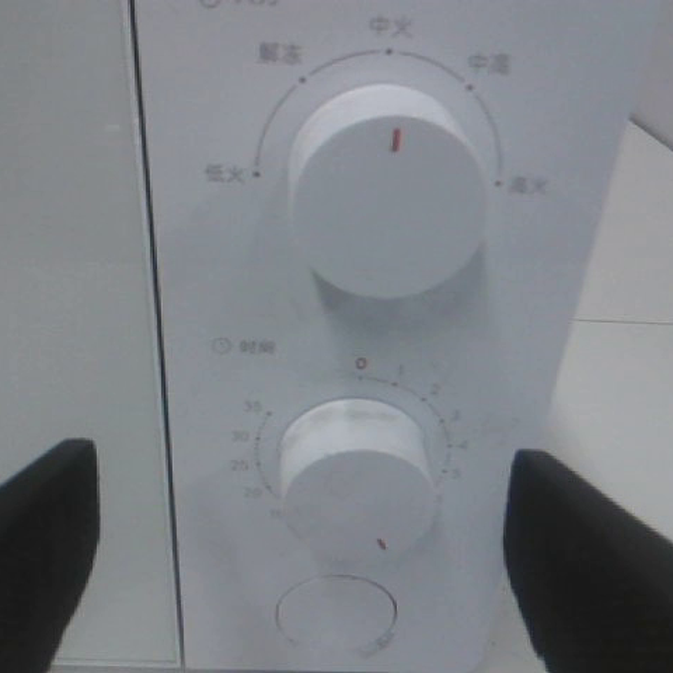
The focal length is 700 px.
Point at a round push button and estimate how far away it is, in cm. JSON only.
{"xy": [337, 612], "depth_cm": 20.7}
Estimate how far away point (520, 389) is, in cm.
16.8
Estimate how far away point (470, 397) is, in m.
0.168
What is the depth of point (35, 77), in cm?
12.8
